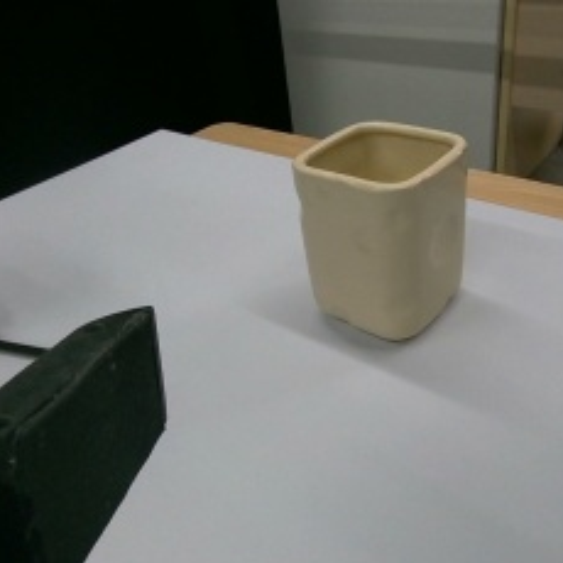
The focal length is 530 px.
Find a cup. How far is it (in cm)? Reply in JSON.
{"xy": [383, 233], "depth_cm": 27.3}
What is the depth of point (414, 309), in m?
0.309
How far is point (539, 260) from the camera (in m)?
0.383
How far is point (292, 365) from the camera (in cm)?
31.9
